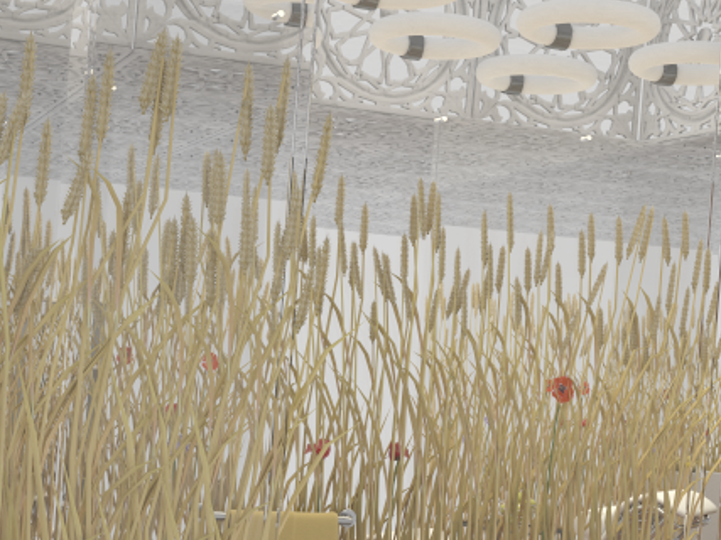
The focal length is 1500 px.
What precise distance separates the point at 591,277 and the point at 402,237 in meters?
0.56

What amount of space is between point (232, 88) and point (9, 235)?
0.43 metres

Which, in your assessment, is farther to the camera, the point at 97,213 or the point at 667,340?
the point at 667,340

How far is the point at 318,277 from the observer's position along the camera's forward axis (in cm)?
249

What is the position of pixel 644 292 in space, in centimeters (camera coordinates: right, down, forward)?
(77, 6, 414)

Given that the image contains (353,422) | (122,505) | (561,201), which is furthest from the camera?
(561,201)

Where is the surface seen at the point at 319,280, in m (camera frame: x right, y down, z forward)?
(-0.07, 0.02, 2.50)

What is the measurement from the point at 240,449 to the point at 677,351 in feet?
6.85

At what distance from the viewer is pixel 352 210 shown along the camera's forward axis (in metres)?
3.81

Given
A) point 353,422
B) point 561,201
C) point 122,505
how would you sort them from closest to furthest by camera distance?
point 122,505
point 353,422
point 561,201

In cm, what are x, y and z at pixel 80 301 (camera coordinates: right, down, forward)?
(-43, 5, 228)

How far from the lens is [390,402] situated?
12.6 ft

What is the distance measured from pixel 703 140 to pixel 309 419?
1.37 m

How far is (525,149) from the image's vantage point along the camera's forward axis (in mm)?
4012

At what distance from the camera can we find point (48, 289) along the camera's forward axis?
7.42 ft

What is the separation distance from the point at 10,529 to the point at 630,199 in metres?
2.35

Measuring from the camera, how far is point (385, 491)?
151 inches

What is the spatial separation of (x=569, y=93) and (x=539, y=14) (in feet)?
0.73

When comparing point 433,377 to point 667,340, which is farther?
point 667,340

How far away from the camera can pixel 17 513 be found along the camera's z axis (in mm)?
2230

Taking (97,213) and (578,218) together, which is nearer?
(97,213)

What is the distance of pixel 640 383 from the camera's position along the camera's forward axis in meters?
4.12

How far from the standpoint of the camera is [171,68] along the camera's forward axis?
2.35 metres
